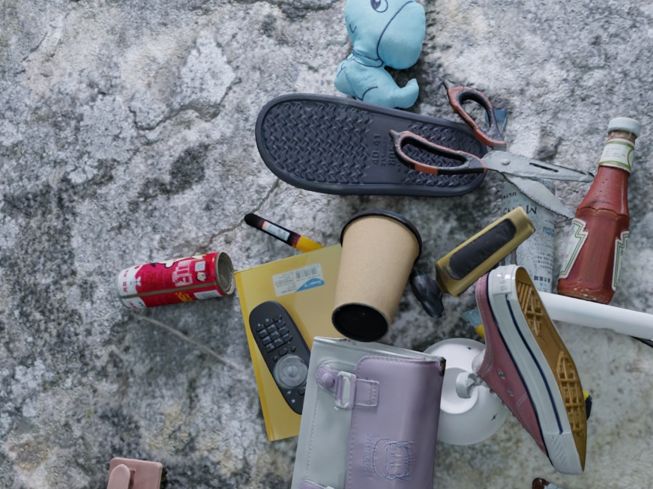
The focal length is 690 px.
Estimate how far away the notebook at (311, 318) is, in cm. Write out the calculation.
Edge pixels: (260, 264), (296, 435)
True span across the line of sight ≈ 20.4 cm
Span in pixels = √((296 - 260)² + (435 - 264)²) = 175 px
Depth = focal length × true span / span in pixels = 690 × 20.4 / 175 = 80.4 cm
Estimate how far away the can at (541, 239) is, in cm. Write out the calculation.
Edge pixels: (506, 182), (551, 291)
True span across the line of sight ≈ 13.0 cm
Span in pixels = √((551 - 506)² + (291 - 182)²) = 118 px
Depth = focal length × true span / span in pixels = 690 × 13.0 / 118 = 76.0 cm
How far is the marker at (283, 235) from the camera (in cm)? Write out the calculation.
Edge pixels: (244, 216), (316, 249)
True span across the line of sight ≈ 9.6 cm
Span in pixels = √((316 - 244)² + (249 - 216)²) = 79 px
Depth = focal length × true span / span in pixels = 690 × 9.6 / 79 = 83.8 cm
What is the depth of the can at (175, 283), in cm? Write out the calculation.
Edge pixels: (116, 290), (234, 271)
True span across the line of sight ≈ 14.4 cm
Span in pixels = √((234 - 116)² + (290 - 271)²) = 120 px
Depth = focal length × true span / span in pixels = 690 × 14.4 / 120 = 82.8 cm
